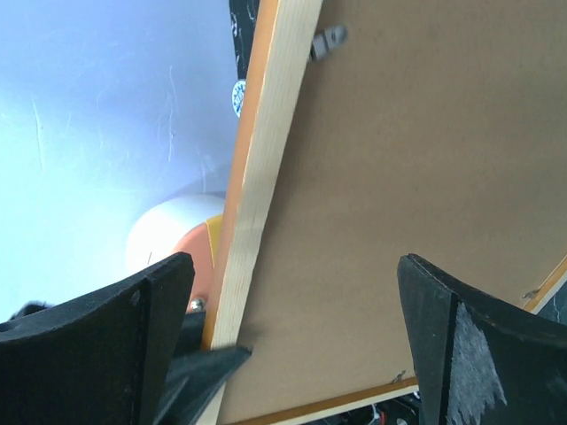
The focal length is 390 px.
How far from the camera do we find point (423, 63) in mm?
167

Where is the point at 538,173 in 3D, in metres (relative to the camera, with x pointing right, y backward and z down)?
(0.168, -0.239, -0.025)

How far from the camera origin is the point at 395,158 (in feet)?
0.634

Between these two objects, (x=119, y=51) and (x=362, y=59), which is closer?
(x=362, y=59)

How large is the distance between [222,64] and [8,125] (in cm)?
35.6

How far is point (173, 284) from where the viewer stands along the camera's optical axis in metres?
0.131

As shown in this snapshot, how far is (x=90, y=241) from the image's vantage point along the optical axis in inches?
24.95

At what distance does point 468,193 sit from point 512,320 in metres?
0.167

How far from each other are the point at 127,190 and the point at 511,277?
1.897 feet

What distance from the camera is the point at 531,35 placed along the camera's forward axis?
177 mm

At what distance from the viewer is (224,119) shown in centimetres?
74.8

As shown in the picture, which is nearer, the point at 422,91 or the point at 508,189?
the point at 422,91

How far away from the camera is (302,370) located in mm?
285

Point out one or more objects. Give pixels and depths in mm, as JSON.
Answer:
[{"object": "pale rail", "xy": [269, 115], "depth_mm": 151}, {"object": "board", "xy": [469, 132], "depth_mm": 199}]

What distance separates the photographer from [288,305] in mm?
233

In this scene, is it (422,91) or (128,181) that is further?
(128,181)

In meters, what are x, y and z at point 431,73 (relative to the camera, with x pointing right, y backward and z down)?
(0.068, -0.171, -0.064)

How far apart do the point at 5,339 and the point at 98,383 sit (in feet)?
0.077
